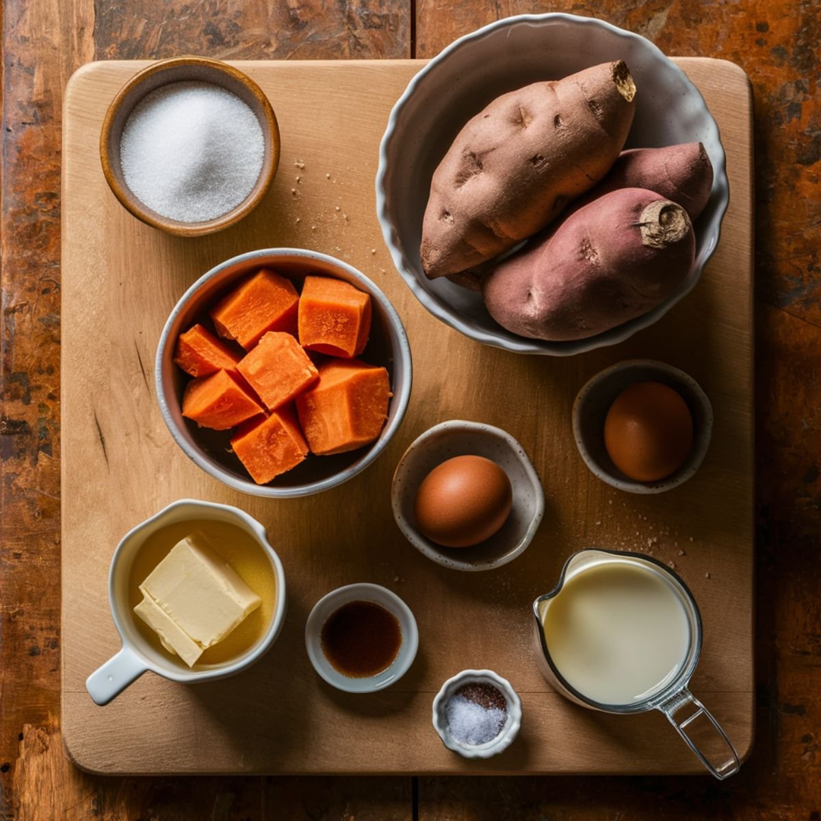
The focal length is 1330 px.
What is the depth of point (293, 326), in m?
0.766
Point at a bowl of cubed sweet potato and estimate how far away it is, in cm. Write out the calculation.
Pixel: (282, 371)
Edges: (157, 388), (408, 354)
Size in pixels = √((408 − 157)² + (388 − 354)²) = 253 px
True size ≈ 14.3 cm
Distance = focal length × true size ÷ size in pixels = 1330 × 14.3 ÷ 253 = 75.2 cm
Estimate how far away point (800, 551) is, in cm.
83.2
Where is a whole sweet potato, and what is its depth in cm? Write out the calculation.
Pixel: (523, 164)
Edges: (421, 254), (628, 70)
Size in pixels = √((628 − 421)² + (254 − 70)²) = 277 px
True size ≈ 14.4 cm
Distance = focal length × true size ÷ size in pixels = 1330 × 14.4 ÷ 277 = 69.1 cm
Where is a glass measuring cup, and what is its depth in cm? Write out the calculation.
Pixel: (669, 690)
Edges: (566, 562), (735, 772)
Size in pixels = √((735 − 566)² + (772 − 562)²) = 270 px
True size ≈ 15.6 cm
Distance = focal length × true size ÷ size in pixels = 1330 × 15.6 ÷ 270 = 76.8 cm
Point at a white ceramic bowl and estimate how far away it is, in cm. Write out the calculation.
Pixel: (506, 73)
Edges: (381, 223), (681, 70)
Size in pixels = √((681 − 381)² + (223 − 70)²) = 337 px
True size ≈ 18.6 cm
Distance = focal length × true size ÷ size in pixels = 1330 × 18.6 ÷ 337 = 73.4 cm
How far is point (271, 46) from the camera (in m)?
0.823
